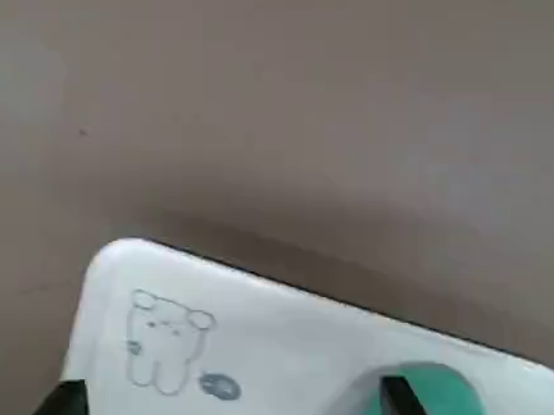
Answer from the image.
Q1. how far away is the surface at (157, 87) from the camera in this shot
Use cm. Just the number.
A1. 32.4

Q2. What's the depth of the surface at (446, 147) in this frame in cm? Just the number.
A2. 28.8

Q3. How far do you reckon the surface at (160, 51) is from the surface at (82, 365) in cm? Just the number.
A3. 21.6

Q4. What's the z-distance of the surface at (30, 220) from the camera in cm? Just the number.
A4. 34.4

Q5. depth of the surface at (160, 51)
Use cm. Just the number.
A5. 32.3

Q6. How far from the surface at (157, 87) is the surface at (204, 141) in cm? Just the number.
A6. 4.9

